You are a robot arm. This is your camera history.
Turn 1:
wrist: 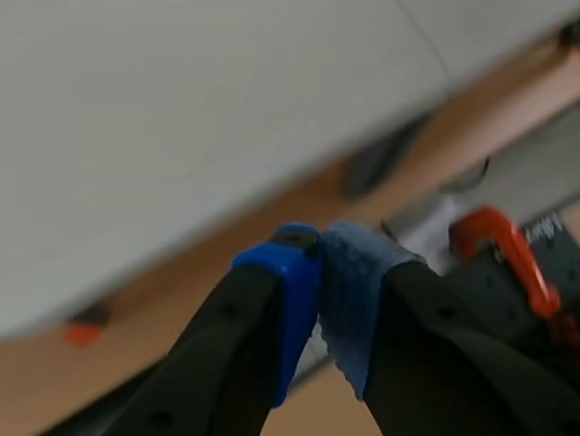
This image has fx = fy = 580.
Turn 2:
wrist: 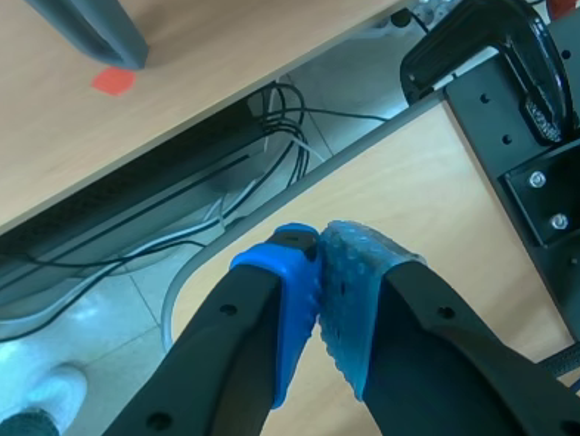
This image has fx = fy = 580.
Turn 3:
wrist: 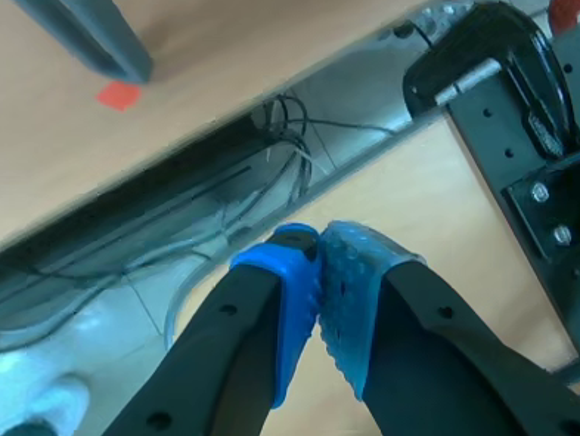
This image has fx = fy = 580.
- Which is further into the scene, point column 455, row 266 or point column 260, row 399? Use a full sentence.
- Of the pair point column 455, row 266 and point column 260, row 399, the one farther out is point column 455, row 266.
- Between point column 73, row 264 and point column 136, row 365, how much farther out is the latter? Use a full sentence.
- The additional distance from the camera to point column 136, row 365, beyond point column 73, row 264, is 56.7 centimeters.
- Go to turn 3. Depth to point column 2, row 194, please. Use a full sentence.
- The z-distance from the camera to point column 2, row 194 is 39.7 centimeters.
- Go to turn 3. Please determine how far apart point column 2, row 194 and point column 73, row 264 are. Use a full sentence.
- Measured in 3D, the distance from point column 2, row 194 to point column 73, row 264 is 21.2 centimeters.
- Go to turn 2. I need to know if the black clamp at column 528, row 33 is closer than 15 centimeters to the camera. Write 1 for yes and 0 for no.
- 0
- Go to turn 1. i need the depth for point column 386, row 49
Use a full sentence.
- The estimated depth of point column 386, row 49 from the camera is 28.0 centimeters.
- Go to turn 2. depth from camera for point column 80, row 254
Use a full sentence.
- Point column 80, row 254 appears at a camera distance of 63.6 centimeters.
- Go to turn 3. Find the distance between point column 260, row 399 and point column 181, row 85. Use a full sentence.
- The Euclidean distance from point column 260, row 399 to point column 181, row 85 measures 33.4 centimeters.
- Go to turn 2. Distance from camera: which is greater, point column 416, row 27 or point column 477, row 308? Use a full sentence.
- Of the two, point column 416, row 27 and point column 477, row 308, the farther is point column 416, row 27.
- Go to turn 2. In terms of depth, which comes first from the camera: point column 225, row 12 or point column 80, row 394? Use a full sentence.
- Of point column 225, row 12 and point column 80, row 394, the lower depth value goes to point column 225, row 12.
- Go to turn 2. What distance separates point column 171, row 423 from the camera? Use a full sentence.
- From where the picture was taken, point column 171, row 423 is about 6.6 centimeters away.
